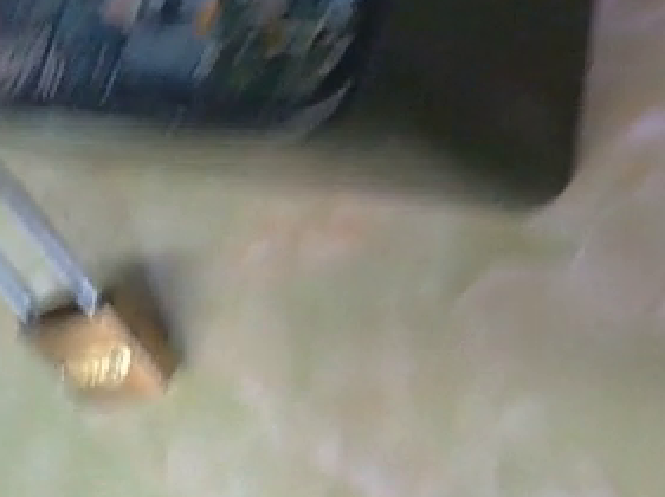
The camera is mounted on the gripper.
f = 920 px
- Assess if the point at (62,183) is at a larger distance from the camera than the point at (318,417). Reply YES or NO.
- YES.
- Can you tell how far the point at (325,287) is from the camera? Answer in millimeters. A rough figure will do. Tell me briefly.
- Looks like 216mm.
- distance from camera to the point at (55,360)? Answer in millimeters. A rough figure will do. Answer in a sentence.
- The camera is 233mm from the point at (55,360).
- how far is it the point at (417,140) to the point at (325,287)
Answer in millimeters. A rough figure will do. Tell me briefly.
- Around 87mm, point to point.
